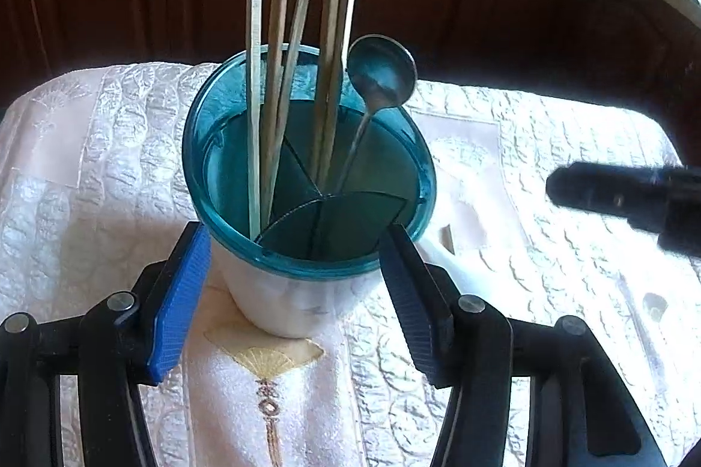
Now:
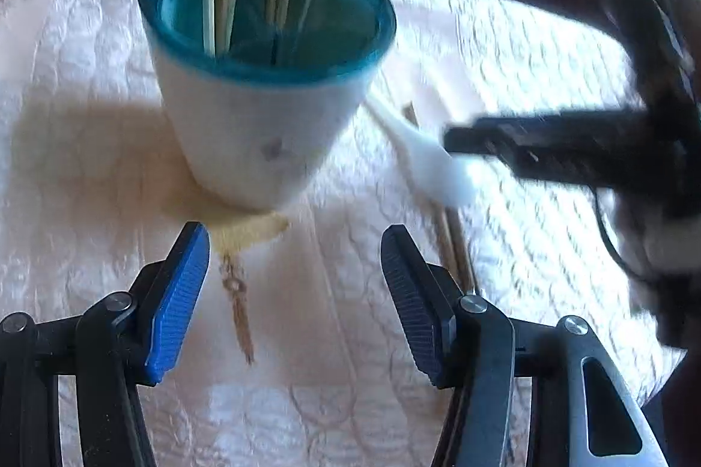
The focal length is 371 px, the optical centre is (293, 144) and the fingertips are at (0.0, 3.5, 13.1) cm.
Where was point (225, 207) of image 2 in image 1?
[265, 334]
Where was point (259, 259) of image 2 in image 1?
[294, 384]
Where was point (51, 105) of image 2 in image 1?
[98, 220]
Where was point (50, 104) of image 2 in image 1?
[97, 218]
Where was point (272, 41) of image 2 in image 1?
[315, 205]
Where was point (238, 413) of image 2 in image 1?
out of view
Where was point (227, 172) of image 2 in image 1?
[268, 306]
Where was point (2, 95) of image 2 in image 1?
[49, 199]
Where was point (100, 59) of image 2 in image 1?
[145, 174]
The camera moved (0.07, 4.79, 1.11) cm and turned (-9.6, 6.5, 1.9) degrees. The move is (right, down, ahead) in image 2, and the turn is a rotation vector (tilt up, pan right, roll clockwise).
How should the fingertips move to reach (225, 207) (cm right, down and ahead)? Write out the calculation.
Same point in image 1: (265, 334)
Lens distortion: too large to triangulate
Depth ≈ 21.5 cm
Right of the camera = (x − centre x) × depth ÷ focal length = (225 − 293) × 21.5 ÷ 371 = -3.9 cm
Down from the camera = (y − centre y) × depth ÷ focal length = (207 − 144) × 21.5 ÷ 371 = 3.7 cm
Offset = (right, down, depth) − fingertips = (-3.9, 3.7, 21.5) − (0.0, 3.5, 13.1) = (-3.9, 0.2, 8.4) cm
Is that point where the fingertips would close? no
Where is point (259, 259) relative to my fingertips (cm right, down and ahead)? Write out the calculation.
Same point in image 1: (294, 384)
Lens distortion: too large to triangulate
Depth ≈ 20.0 cm
Right of the camera ≈ -1.9 cm
Down from the camera ≈ 6.4 cm
Offset = (right, down, depth) − fingertips = (-1.9, 6.4, 20.0) − (0.0, 3.5, 13.1) = (-1.9, 2.9, 6.9) cm
Is that point where the fingertips would close? no
